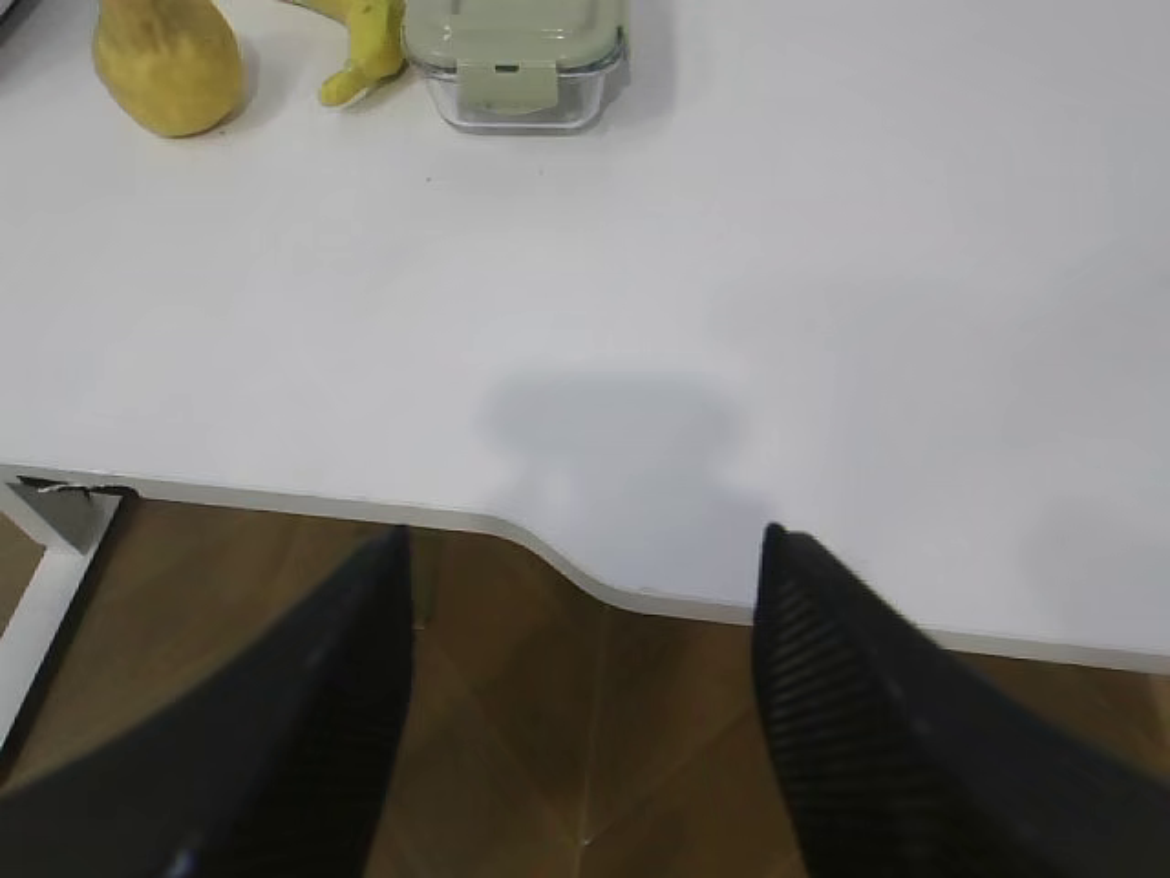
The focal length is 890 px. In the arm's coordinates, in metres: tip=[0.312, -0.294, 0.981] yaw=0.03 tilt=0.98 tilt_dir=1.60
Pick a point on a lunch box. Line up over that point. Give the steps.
Lunch box: pixel (520, 72)
Going straight down, the gripper lands at: (572, 812)
Error right in the picture ≈ -0.020 m
Error up in the picture ≈ 0.310 m
Picture right, in the arm's axes = (cos(yaw), sin(yaw)) = (cos(0.03), sin(0.03)) = (1.000, 0.030)
Picture up, in the arm's axes = (-sin(yaw), cos(yaw)) = (-0.030, 1.000)
Move = error right × picture right + error up × picture up = -0.020 × (1.000, 0.030) + 0.310 × (-0.030, 1.000) = (-0.029, 0.309) m
Goal = tip + move = (0.312, -0.294) + (-0.029, 0.309) = (0.283, 0.015) m
Distance to move = √((-0.029)² + 0.309²) = 0.310 m
Lined up already (within 0.02 m)? 0.310 ≥ 0.02, so no
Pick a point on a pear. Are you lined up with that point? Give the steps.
Pear: pixel (169, 68)
Going straight down, the gripper lands at: (572, 812)
Error right in the picture ≈ -0.185 m
Error up in the picture ≈ 0.323 m
Picture right, in the arm's axes = (cos(yaw), sin(yaw)) = (cos(0.03), sin(0.03)) = (1.000, 0.030)
Picture up, in the arm's axes = (-sin(yaw), cos(yaw)) = (-0.030, 1.000)
Move = error right × picture right + error up × picture up = -0.185 × (1.000, 0.030) + 0.323 × (-0.030, 1.000) = (-0.195, 0.317) m
Goal = tip + move = (0.312, -0.294) + (-0.195, 0.317) = (0.117, 0.023) m
Distance to move = √((-0.195)² + 0.317²) = 0.372 m
Lined up (within 0.02 m)? 0.372 ≥ 0.02, so no
